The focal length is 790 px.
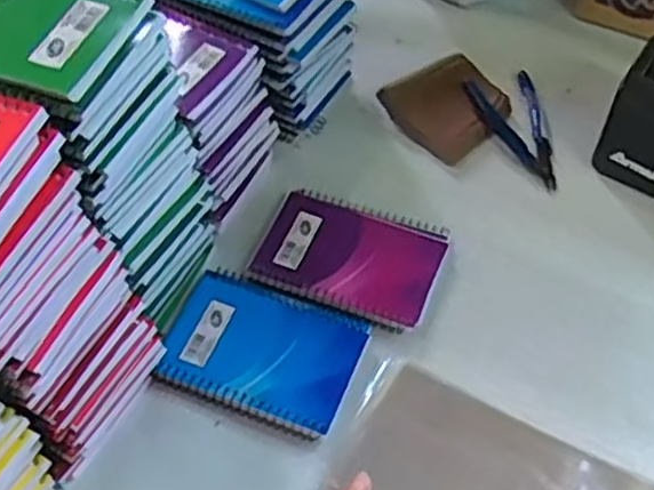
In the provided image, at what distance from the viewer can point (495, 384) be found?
1.775 feet

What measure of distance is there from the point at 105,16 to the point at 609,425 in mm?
400

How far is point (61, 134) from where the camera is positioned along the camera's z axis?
0.39m

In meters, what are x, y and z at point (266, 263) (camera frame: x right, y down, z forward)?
(-0.045, 0.014, 0.594)

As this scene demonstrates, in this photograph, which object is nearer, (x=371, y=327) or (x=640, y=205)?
(x=371, y=327)

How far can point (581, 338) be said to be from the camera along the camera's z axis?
56.1 centimetres

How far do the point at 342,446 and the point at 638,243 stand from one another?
28.6 centimetres

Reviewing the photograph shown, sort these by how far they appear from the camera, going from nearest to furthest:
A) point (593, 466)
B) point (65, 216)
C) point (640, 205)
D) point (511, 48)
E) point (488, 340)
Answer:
point (65, 216)
point (593, 466)
point (488, 340)
point (640, 205)
point (511, 48)

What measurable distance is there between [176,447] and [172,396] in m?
0.04

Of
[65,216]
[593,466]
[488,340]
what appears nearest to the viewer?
[65,216]

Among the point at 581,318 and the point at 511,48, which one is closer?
the point at 581,318

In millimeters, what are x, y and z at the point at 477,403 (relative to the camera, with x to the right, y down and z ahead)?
(102, 108, 533)

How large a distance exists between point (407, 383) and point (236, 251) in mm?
166

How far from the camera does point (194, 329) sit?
56.1cm

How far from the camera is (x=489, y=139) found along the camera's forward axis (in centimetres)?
66.2

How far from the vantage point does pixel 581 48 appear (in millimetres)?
730

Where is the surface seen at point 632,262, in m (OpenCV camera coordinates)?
(0.235, 0.013, 0.599)

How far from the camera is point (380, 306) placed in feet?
1.86

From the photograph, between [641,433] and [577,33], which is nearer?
[641,433]

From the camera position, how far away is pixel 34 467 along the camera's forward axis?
0.47 metres

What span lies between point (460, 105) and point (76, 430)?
1.312 ft

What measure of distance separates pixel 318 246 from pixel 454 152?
5.89 inches

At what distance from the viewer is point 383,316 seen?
562 mm
